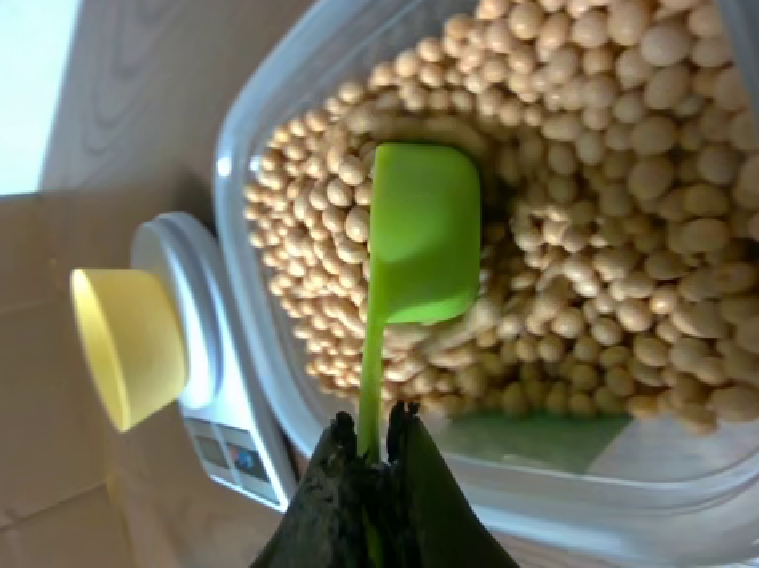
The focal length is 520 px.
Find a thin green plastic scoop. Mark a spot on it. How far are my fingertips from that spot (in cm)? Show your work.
Where the fingertips would meet: pixel (357, 468), depth ≈ 9.5 cm
Thin green plastic scoop: pixel (425, 205), depth ≈ 11.2 cm
Forward = object depth − fingertip depth = 11.2 − 9.5 = 1.7 cm
Right of the fingertips ≈ 1.5 cm
Down from the fingertips ≈ -5.0 cm
Total distance = √(forward² + right² + down²) = √(1.7² + 1.5² + (-5.0)²) = 5.5 cm
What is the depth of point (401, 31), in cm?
11.7
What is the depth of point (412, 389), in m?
0.14
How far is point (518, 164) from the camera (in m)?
0.11
